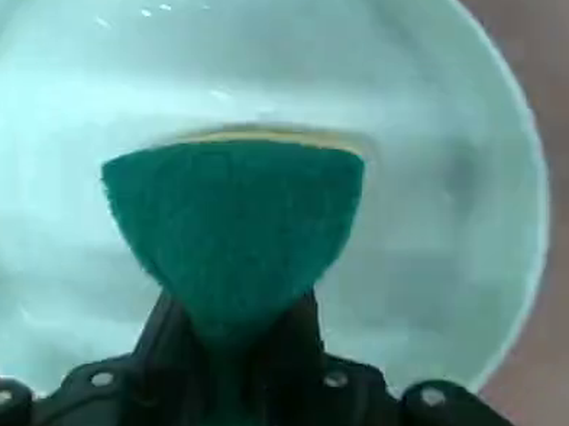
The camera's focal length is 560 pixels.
nearer to lens (the pale mint plate / the sponge): the sponge
width across the sponge: 5.0 cm
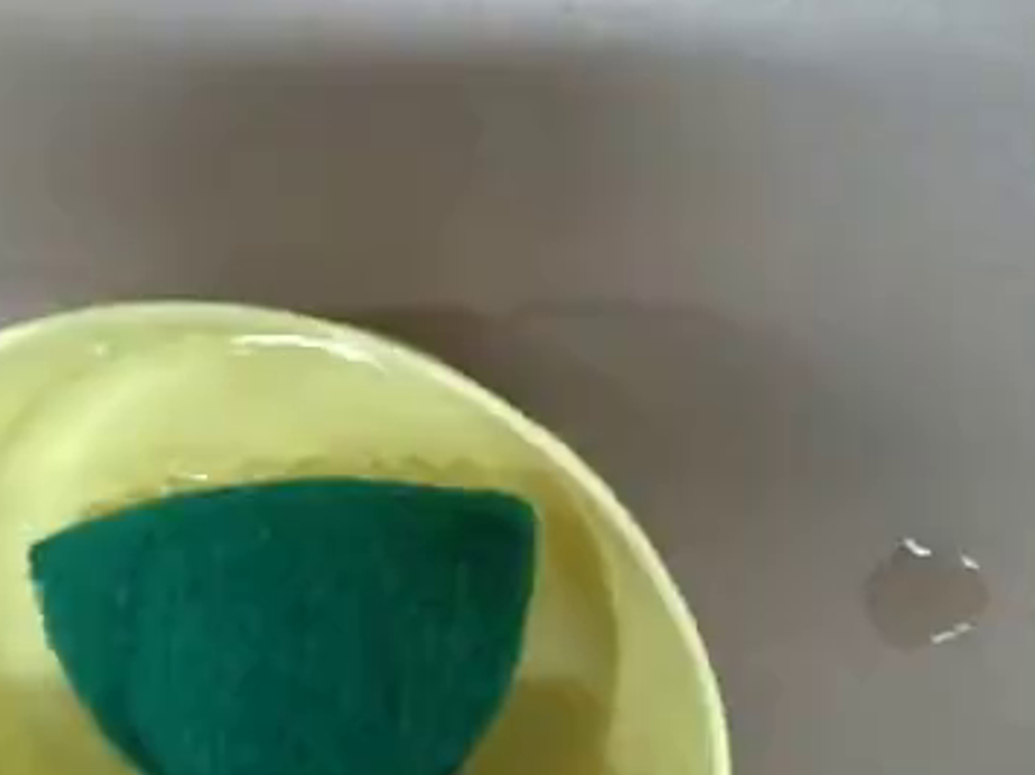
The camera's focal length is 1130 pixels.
nearer to lens (the small drop / the sponge): the sponge
width across the small drop: 1.8 cm
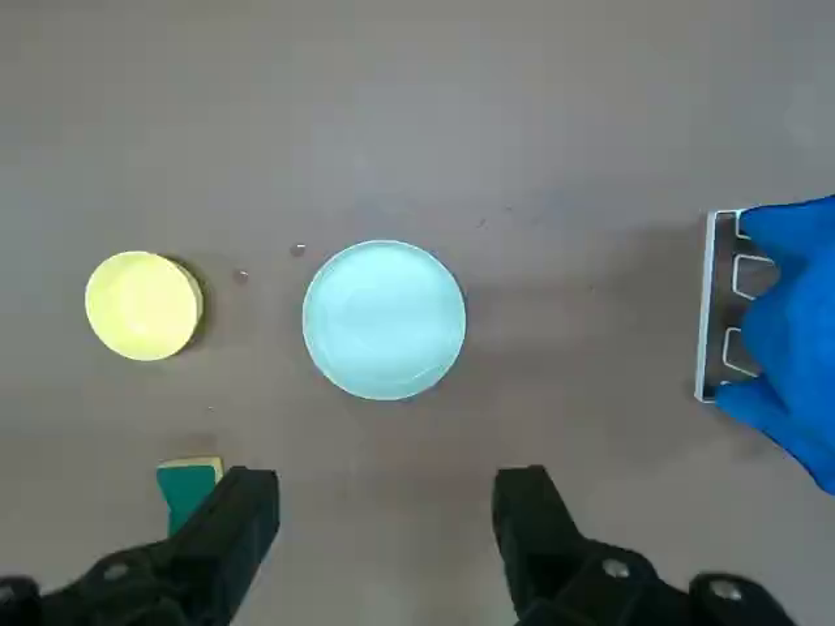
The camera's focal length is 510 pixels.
nearer to lens (the blue cloth / the dish): the blue cloth
width across the dish: 12.1 cm
